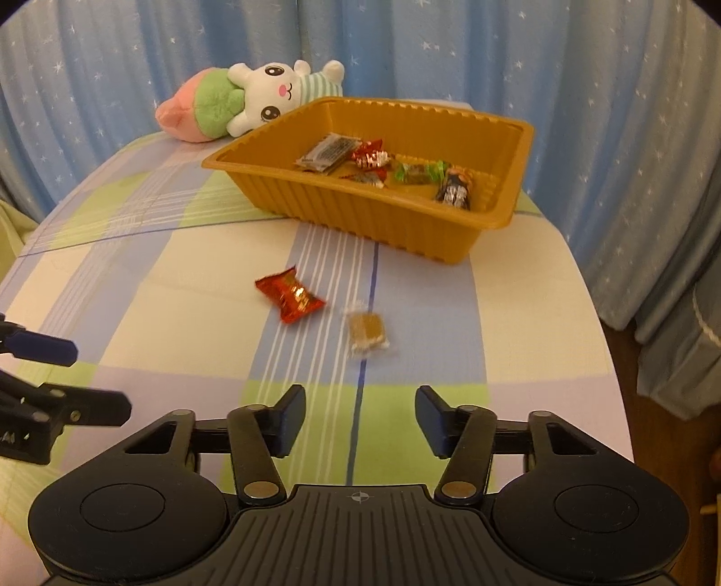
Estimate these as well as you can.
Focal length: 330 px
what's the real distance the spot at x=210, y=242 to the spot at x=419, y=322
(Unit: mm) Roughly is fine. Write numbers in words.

two hundred seventeen millimetres

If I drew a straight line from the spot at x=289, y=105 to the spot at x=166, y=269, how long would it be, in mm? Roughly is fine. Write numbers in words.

three hundred twenty-two millimetres

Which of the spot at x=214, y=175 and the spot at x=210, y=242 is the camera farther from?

the spot at x=214, y=175

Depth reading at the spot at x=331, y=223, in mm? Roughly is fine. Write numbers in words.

two hundred eighty-two millimetres

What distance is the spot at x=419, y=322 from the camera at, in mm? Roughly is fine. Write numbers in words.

two hundred twenty-four millimetres

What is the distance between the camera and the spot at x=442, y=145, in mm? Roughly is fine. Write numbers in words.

three hundred forty-two millimetres

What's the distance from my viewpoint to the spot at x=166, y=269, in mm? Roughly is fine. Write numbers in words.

two hundred eighty-six millimetres

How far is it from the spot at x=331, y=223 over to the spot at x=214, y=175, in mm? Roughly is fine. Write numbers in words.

two hundred thirty-two millimetres

